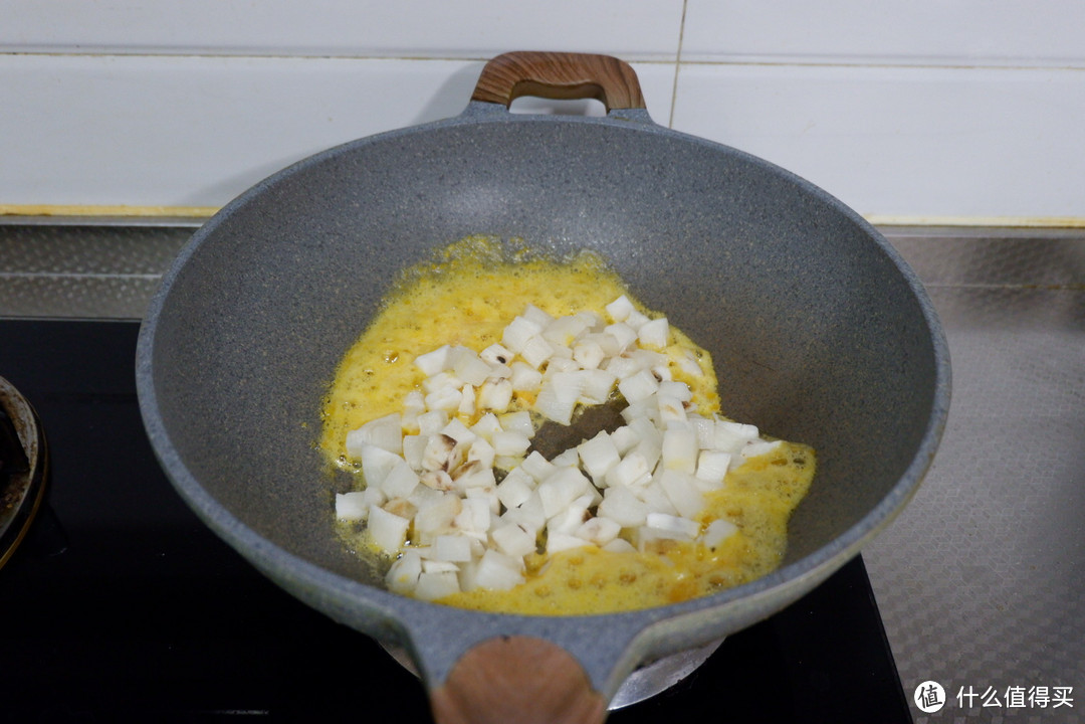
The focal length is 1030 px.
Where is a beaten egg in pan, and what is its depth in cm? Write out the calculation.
Location: (568, 503)
Edge pixels: (338, 372), (785, 524)
Size in the image = sqrt((785 - 338)^2 + (524 - 372)^2) = 472 px
Physical size: about 20.0 cm
Depth = focal length * physical size / size in the image = 1030 * 20.0 / 472 = 43.6 cm
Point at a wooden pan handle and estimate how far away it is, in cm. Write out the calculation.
Location: (560, 79)
Edge pixels: (479, 77), (638, 81)
Size in the image = sqrt((638 - 479)^2 + (81 - 77)^2) = 159 px
Physical size: about 7.2 cm
Depth = focal length * physical size / size in the image = 1030 * 7.2 / 159 = 46.6 cm
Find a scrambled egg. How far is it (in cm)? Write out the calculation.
Location: (476, 325)
Edge pixels: (385, 299), (758, 576)
Size in the image = sqrt((758 - 385)^2 + (576 - 299)^2) = 465 px
Physical size: about 20.9 cm
Depth = focal length * physical size / size in the image = 1030 * 20.9 / 465 = 46.3 cm
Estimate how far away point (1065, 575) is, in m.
0.431
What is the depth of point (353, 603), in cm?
30.9
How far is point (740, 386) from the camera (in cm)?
47.3
